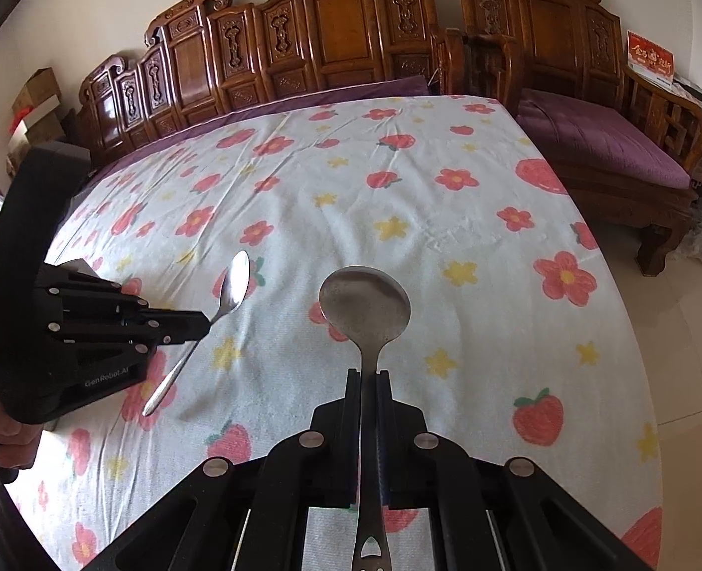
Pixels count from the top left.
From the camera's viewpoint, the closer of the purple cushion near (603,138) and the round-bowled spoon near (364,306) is the round-bowled spoon.
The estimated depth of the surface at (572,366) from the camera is 0.155 meters.
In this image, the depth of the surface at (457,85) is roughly 0.521 meters.
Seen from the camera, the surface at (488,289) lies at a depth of 0.205 meters.
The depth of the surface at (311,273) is 0.244 meters.
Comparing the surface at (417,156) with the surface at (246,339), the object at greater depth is the surface at (417,156).
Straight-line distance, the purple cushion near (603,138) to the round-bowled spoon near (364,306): 0.818 meters.
